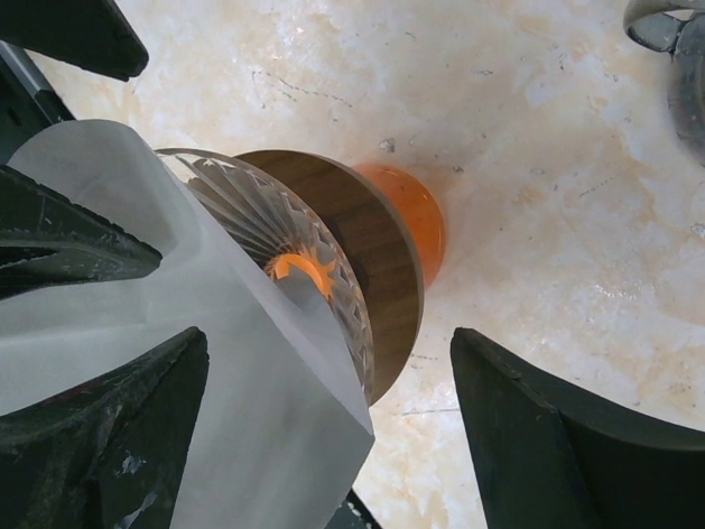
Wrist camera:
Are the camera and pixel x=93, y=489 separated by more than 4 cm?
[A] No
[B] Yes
B

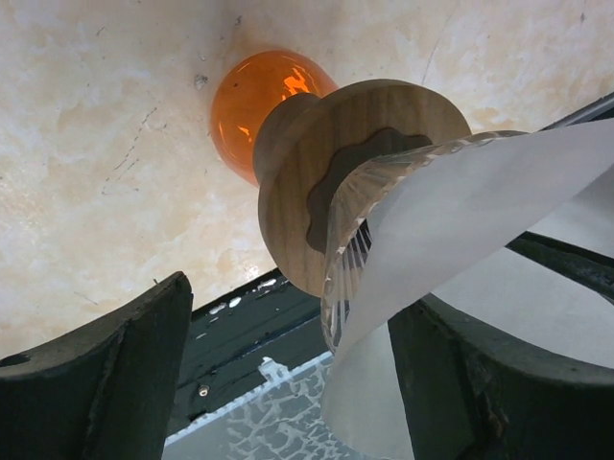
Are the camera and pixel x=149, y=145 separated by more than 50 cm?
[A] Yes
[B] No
B

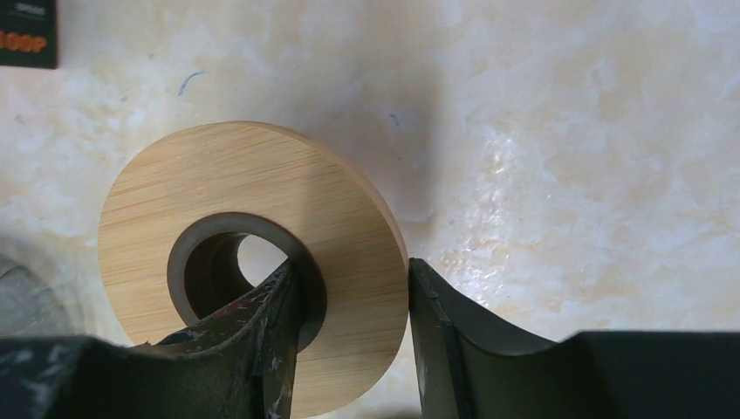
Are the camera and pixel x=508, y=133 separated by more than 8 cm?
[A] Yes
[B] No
A

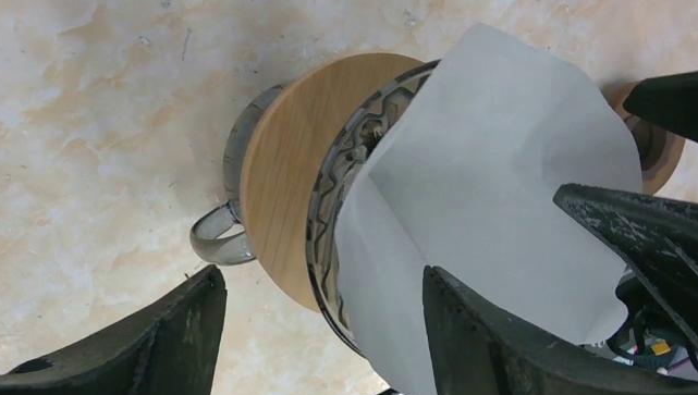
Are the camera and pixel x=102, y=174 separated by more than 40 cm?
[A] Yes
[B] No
B

